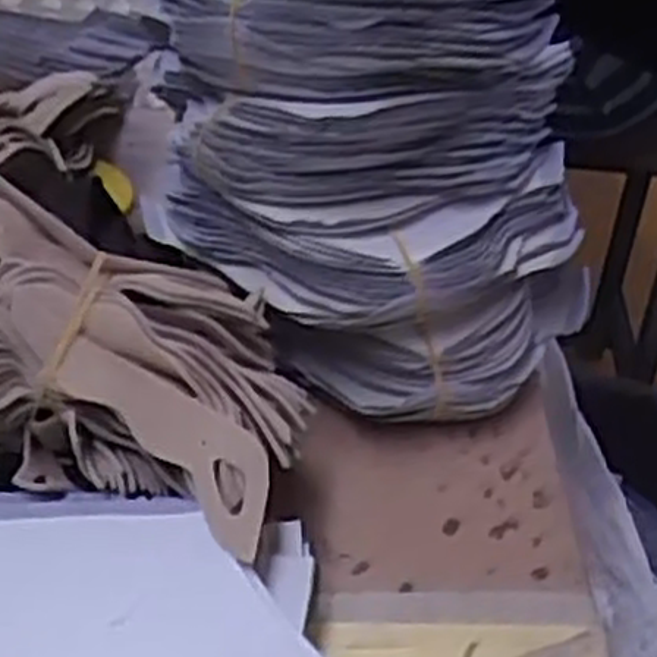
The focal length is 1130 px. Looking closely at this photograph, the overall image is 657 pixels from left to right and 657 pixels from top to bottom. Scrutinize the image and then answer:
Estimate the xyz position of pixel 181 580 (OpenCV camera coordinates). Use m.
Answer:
(-0.043, 0.074, 0.335)

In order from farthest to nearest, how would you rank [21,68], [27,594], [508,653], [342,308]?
[21,68]
[342,308]
[508,653]
[27,594]

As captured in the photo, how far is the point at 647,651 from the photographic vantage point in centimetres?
63.9

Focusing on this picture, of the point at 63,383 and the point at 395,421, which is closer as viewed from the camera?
the point at 63,383

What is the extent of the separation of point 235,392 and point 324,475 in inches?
2.98

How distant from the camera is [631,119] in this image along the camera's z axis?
1.175 metres

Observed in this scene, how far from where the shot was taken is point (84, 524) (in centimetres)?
34.8

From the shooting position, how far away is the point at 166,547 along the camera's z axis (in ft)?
1.126

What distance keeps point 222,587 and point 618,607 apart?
40.9 centimetres

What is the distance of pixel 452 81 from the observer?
1.429 ft

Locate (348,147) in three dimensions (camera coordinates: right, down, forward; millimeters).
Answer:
(7, -67, 415)

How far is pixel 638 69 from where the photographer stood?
1.149 meters

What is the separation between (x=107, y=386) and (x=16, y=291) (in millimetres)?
43

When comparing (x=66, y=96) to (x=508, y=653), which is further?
(x=66, y=96)

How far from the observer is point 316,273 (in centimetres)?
41.6

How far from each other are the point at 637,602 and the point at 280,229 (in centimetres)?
38.5

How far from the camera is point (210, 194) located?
449mm

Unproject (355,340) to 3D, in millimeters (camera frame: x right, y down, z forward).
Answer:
(10, 5, 434)

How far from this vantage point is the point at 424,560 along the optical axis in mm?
407

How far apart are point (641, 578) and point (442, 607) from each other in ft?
1.116

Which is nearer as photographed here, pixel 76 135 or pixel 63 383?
pixel 63 383

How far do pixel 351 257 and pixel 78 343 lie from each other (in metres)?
0.101

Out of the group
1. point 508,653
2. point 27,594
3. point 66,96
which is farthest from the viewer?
point 66,96
